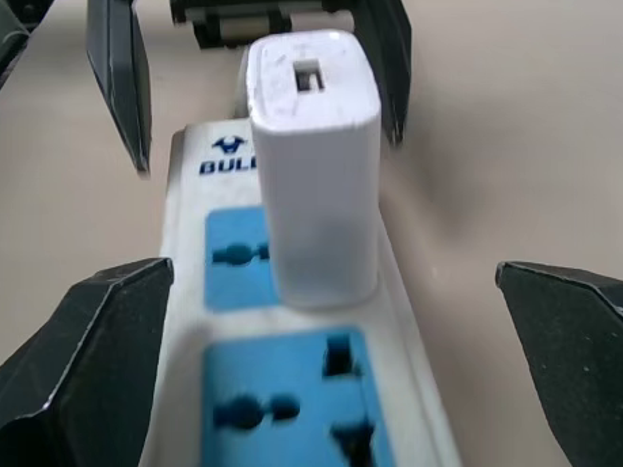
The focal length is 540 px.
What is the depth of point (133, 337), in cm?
7.9
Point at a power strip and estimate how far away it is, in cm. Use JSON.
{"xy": [314, 403], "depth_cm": 9.8}
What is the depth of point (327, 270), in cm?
10.8
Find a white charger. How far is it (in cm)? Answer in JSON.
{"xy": [314, 105], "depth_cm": 9.4}
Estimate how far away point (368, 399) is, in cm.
9.8
